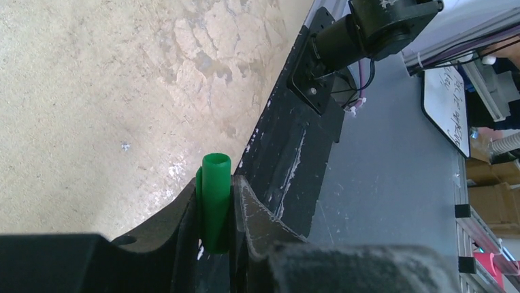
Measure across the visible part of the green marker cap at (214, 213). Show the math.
Actual size ≈ 4.1 cm
Endpoints: (213, 153), (215, 253)
Apparent size = √((215 - 213)² + (253 - 153)²) = 100 px
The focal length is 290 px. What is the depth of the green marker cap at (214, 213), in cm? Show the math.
Distance = focal length × actual size / apparent size = 290 × 4.1 / 100 = 11.9 cm
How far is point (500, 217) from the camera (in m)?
1.85
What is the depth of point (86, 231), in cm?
19.5
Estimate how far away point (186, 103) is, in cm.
27.3
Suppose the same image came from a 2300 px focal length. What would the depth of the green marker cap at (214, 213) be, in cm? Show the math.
Distance = focal length × actual size / apparent size = 2300 × 4.1 / 100 = 94.3 cm
